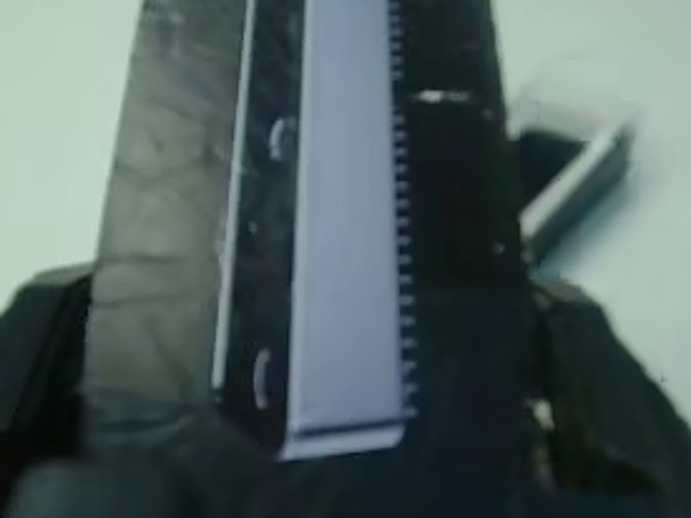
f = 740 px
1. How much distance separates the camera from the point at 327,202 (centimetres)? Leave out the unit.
9.6
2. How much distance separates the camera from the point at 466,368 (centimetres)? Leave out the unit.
8.3
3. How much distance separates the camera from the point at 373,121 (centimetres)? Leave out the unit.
10.3
